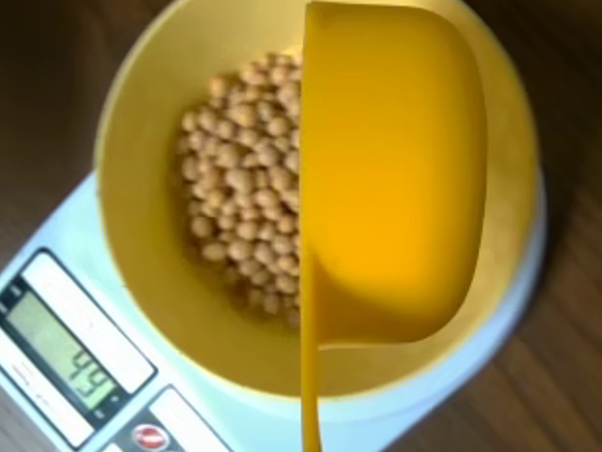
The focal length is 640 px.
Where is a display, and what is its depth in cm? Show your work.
Location: (30, 317)
Edges: (18, 303), (102, 396)
Span in pixels = sqrt((102 - 18)^2 + (396 - 303)^2) = 125 px
True span: about 5.0 cm
Distance from the camera = focal length * true span / span in pixels = 640 * 5.0 / 125 = 25.6 cm
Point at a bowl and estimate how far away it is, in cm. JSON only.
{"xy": [231, 22], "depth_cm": 18.0}
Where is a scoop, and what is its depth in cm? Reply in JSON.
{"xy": [391, 149], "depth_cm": 10.0}
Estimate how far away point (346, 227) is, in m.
0.100
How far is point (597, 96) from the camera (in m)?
0.232
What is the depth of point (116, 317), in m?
0.247
